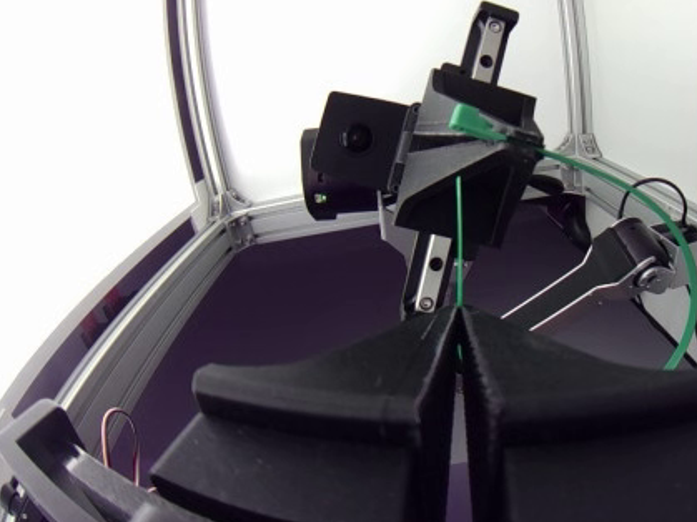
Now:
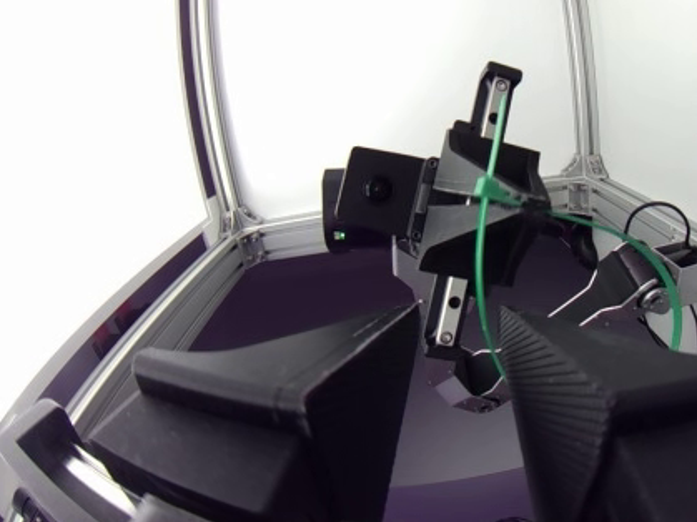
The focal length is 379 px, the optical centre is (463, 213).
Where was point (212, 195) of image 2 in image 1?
[200, 179]
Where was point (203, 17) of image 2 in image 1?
out of view
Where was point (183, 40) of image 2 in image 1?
[170, 23]
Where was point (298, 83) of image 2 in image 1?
[286, 63]
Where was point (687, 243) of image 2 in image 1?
[684, 222]
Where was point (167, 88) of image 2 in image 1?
[153, 72]
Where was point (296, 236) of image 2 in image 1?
[286, 219]
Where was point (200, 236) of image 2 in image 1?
[188, 221]
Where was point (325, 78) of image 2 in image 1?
[313, 58]
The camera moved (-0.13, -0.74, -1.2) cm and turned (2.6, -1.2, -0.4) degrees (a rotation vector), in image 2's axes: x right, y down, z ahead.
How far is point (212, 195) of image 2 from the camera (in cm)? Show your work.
In image 1: (200, 179)
Lens distortion: too large to triangulate
Depth by eye ≈ 63.7 cm
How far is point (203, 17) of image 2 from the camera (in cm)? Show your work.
In image 1: out of view, so can't triangulate
Depth by eye ≈ 53.3 cm
